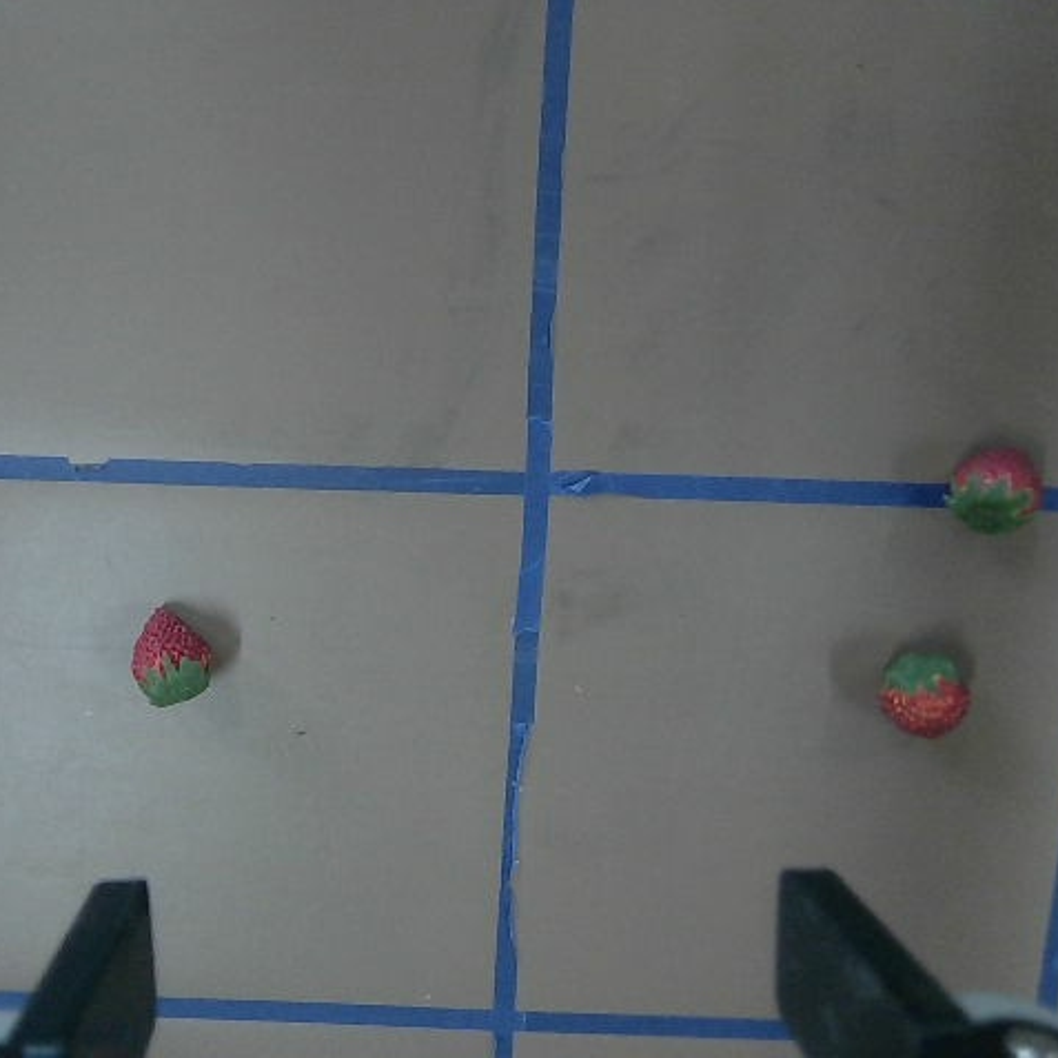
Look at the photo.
[request] Give me the width of the strawberry near (167, 664), please.
[reply] 3.2 cm
[request] Give me the depth of the strawberry near (167, 664).
[reply] 39.8 cm
